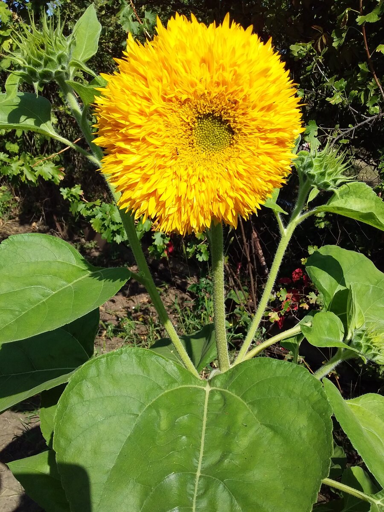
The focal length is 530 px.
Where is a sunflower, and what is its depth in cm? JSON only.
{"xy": [197, 125], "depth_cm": 39.4}
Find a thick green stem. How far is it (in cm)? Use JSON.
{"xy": [129, 232], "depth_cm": 42.1}
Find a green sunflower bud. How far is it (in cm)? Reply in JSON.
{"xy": [42, 51], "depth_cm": 37.6}
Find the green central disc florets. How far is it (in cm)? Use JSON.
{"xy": [212, 133], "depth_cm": 39.6}
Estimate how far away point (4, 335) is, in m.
0.370
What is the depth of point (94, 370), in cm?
37.0
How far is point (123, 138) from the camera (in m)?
0.369
